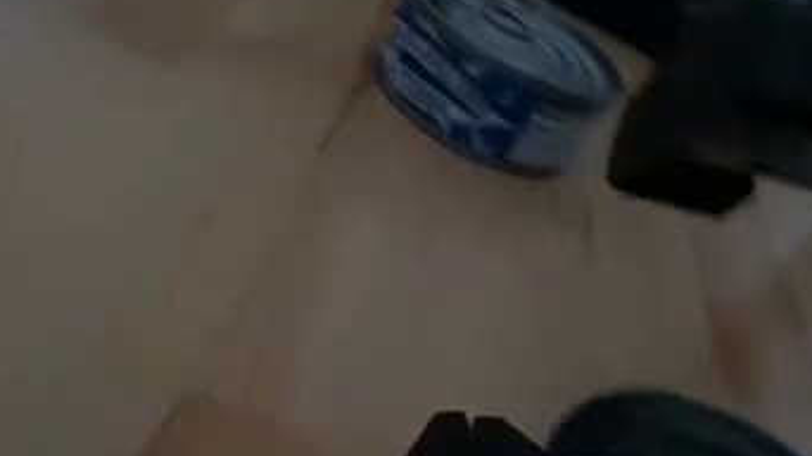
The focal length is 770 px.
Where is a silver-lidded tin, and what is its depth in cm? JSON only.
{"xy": [495, 72], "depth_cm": 23.2}
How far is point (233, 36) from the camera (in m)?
0.230
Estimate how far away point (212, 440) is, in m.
0.129
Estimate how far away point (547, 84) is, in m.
0.234
